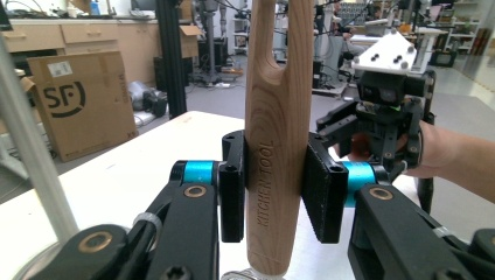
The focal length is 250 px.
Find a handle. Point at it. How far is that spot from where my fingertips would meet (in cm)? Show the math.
Where the fingertips would meet: pixel (269, 156), depth ≈ 11.4 cm
Handle: pixel (279, 86), depth ≈ 8.4 cm
Ahead = object depth − fingertip depth = 8.4 − 11.4 = -3.0 cm
Right of the fingertips ≈ 0.1 cm
Down from the fingertips ≈ -2.5 cm
Distance = √(ahead² + right² + down²) = √((-3.0)² + 0.1² + (-2.5)²) = 3.9 cm
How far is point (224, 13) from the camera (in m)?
3.96
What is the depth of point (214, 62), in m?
3.65
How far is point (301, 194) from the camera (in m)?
0.11
